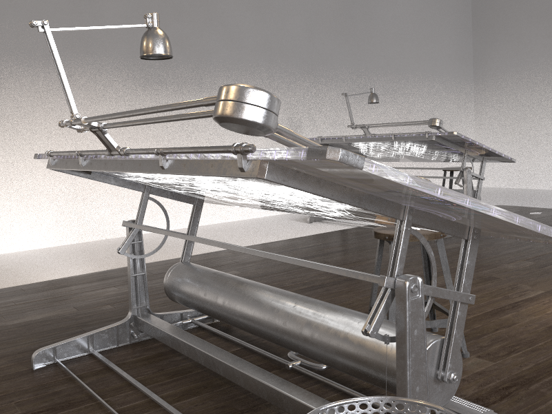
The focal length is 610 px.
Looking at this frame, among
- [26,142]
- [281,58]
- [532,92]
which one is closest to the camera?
[26,142]

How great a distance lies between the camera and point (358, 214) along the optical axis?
6.74ft

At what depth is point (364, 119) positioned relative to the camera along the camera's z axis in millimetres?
8165

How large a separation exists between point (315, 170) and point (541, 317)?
2154 millimetres

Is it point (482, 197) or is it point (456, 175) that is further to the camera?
point (456, 175)

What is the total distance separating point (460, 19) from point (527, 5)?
1.01 m

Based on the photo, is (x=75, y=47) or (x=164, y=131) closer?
(x=75, y=47)

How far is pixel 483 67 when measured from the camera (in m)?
9.28

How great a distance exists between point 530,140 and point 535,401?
24.5 feet

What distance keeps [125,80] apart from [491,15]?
5.81 metres

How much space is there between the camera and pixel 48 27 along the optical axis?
189cm

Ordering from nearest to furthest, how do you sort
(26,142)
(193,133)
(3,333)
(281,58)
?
(3,333), (26,142), (193,133), (281,58)

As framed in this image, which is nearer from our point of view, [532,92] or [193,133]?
[193,133]

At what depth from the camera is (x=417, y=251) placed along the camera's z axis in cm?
470

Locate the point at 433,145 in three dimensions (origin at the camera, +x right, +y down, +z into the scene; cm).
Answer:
(144, -57, 554)

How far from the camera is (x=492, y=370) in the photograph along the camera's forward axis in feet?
7.70

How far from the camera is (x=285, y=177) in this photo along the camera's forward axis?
1.31 metres

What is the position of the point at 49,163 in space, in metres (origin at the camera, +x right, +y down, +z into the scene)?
(-0.92, -0.18, 2.52)

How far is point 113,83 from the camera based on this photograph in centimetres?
616

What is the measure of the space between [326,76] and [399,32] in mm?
1527

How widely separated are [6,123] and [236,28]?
2.71 metres

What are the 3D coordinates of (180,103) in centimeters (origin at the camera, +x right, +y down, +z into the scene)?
(-20, -22, 127)

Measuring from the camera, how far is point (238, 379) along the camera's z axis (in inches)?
85.0
